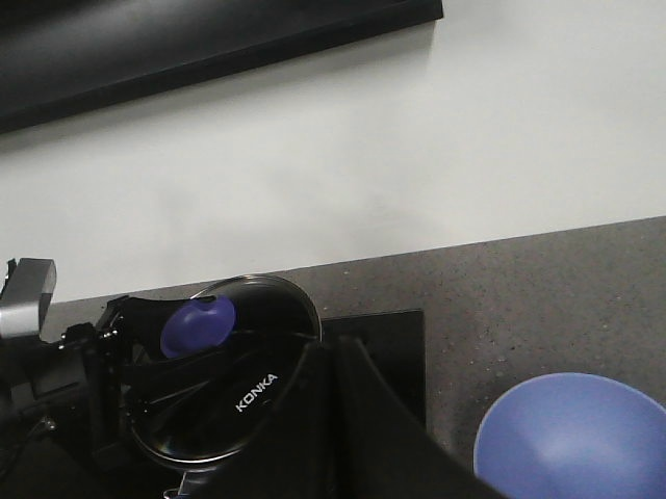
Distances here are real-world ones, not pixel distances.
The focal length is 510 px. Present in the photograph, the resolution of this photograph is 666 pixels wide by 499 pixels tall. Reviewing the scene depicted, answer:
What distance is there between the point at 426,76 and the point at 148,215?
0.399 meters

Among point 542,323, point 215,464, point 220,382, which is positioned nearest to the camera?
point 215,464

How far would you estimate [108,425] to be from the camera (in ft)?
1.135

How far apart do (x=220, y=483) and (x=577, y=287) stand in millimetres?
562

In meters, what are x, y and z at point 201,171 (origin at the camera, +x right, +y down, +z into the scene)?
(-0.164, -0.082, 0.617)

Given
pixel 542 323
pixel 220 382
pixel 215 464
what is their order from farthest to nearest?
pixel 542 323 → pixel 220 382 → pixel 215 464

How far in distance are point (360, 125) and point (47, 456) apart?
1.747 ft

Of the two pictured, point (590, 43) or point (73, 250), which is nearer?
point (590, 43)

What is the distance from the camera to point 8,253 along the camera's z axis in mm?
756

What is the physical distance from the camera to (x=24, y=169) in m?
0.644

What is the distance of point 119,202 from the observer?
2.183ft

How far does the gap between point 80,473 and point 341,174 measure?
1.471ft

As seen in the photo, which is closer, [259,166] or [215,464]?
[215,464]

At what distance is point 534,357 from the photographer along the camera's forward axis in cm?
50.8

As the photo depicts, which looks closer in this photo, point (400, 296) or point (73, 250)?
point (400, 296)

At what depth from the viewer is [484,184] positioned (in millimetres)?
597

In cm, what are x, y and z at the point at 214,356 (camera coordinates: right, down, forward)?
(-9.2, 8.9, 38.6)

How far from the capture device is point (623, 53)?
1.581 feet

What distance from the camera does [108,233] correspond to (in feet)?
2.319

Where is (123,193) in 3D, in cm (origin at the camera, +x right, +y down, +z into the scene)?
(-27.3, -5.7, 65.5)

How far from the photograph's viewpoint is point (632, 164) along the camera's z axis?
0.560 m

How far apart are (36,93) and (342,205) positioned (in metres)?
0.344

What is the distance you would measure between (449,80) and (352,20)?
145 millimetres
